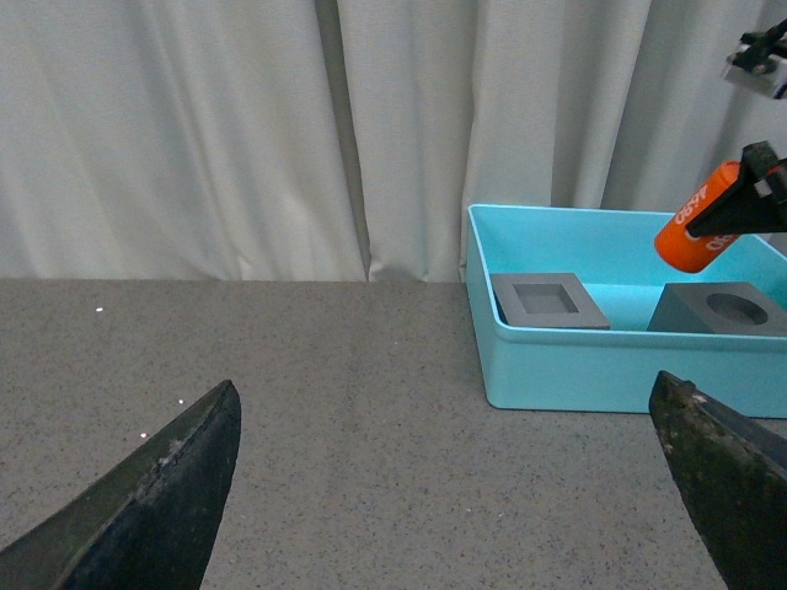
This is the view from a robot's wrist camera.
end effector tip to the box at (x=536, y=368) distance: 33 cm.
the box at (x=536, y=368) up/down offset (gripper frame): Down 19 cm.
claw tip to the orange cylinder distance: 38 cm.
